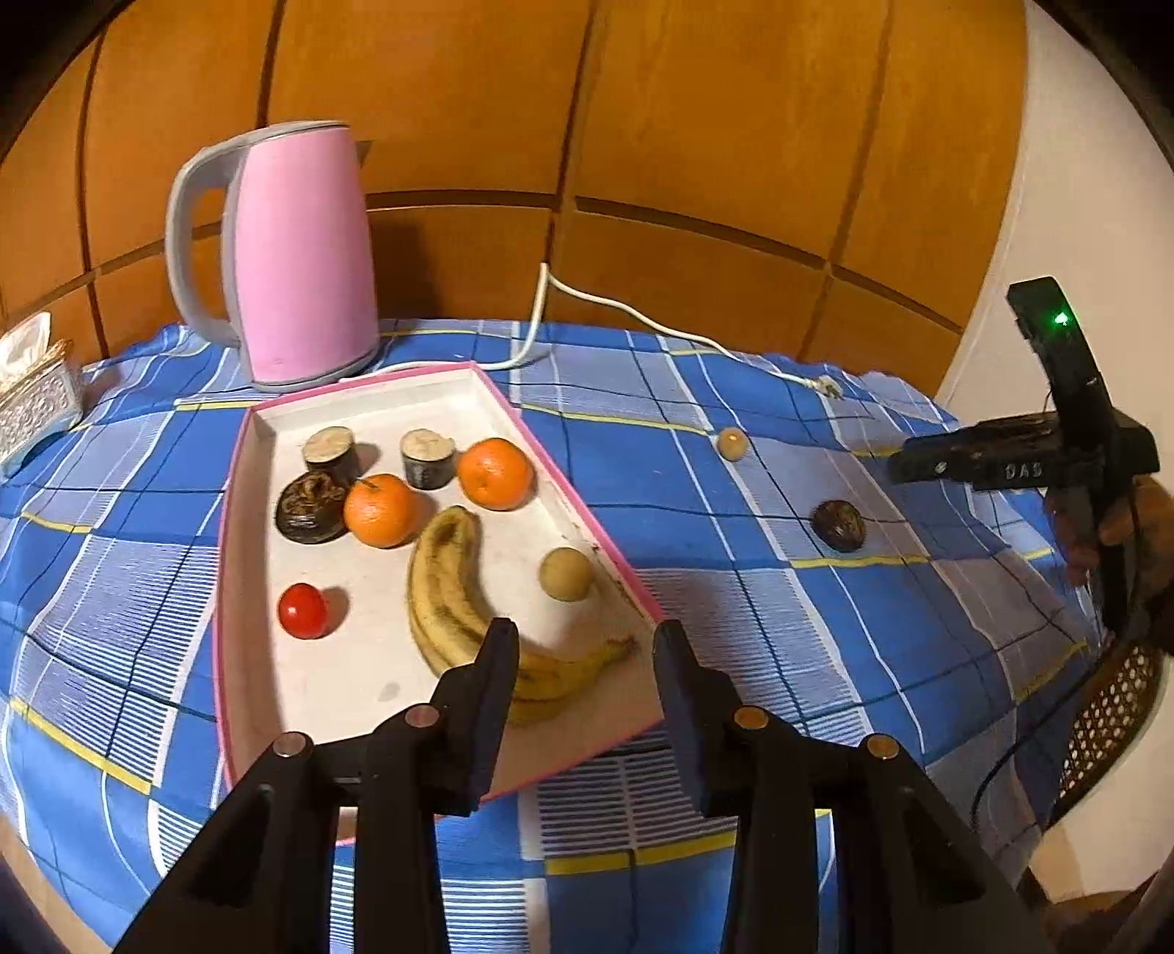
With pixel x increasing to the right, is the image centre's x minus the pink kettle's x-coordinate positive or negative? Positive.
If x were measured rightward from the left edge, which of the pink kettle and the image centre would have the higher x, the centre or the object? The centre.
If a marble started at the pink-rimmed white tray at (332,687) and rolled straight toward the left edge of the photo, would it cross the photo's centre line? No.
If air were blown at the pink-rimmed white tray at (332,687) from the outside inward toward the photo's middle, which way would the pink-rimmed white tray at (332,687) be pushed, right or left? Right.
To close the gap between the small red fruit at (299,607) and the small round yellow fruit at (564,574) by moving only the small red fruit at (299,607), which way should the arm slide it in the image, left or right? Right.
